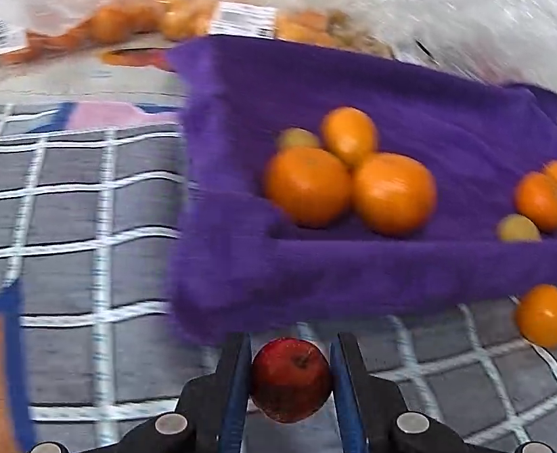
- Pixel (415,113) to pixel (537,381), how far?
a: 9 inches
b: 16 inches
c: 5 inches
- a
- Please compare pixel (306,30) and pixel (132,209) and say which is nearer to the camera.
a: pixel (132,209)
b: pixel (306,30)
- a
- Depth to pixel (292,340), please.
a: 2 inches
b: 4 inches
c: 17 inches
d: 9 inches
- b
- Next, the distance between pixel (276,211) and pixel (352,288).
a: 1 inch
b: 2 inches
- b
